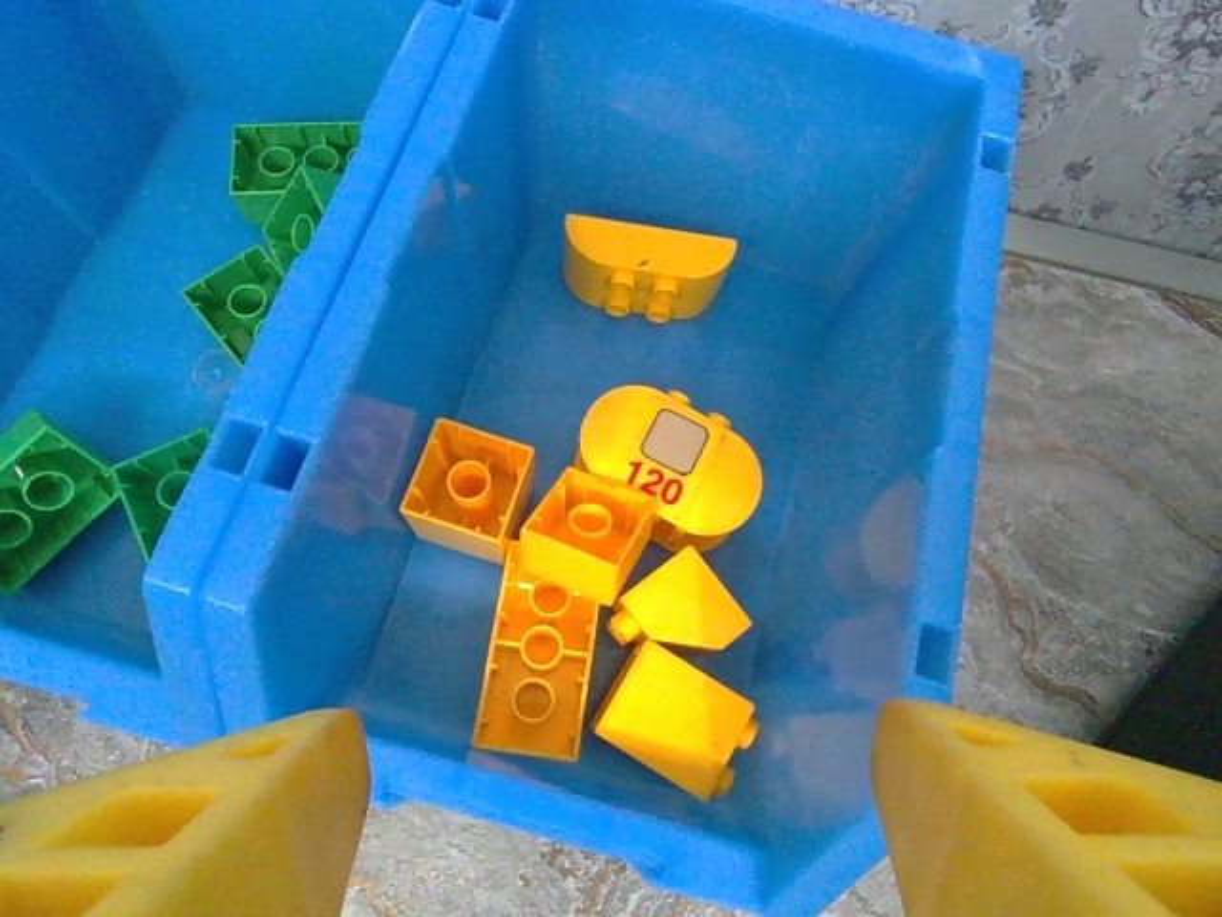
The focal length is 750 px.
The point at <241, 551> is 0.113 metres above the floor.
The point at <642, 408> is 0.037 metres above the floor.
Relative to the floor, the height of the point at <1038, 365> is 0.000 metres.
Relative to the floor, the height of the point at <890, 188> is 0.068 metres.
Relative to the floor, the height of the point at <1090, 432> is 0.000 metres.
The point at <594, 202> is 0.024 metres above the floor.
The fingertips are 0.166 metres off the floor.
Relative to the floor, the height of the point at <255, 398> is 0.114 metres.
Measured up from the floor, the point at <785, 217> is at 0.040 metres.
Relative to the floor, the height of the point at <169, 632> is 0.101 metres.
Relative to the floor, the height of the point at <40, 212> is 0.042 metres.
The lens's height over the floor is 0.265 metres.
